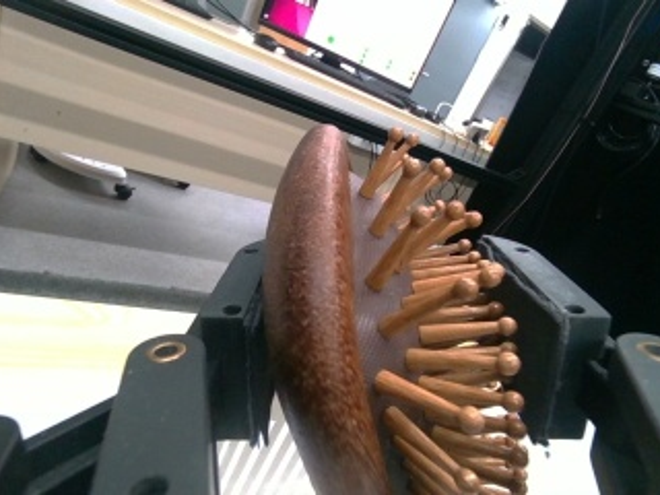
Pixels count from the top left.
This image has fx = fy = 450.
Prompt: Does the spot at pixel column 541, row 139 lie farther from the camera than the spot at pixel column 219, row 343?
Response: Yep

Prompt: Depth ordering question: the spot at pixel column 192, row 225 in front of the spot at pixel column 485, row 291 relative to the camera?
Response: Nope

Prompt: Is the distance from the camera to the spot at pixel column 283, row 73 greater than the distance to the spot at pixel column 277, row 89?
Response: Yep

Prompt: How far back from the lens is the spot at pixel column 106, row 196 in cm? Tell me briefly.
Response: Depth: 166.8 centimeters.

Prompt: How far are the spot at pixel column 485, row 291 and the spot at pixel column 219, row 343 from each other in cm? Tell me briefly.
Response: About 5.4 centimeters.

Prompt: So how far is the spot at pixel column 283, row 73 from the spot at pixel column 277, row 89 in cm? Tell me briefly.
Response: 30.0 centimeters

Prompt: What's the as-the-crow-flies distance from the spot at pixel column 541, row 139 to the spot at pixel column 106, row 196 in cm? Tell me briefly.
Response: My estimate is 149.8 centimeters.

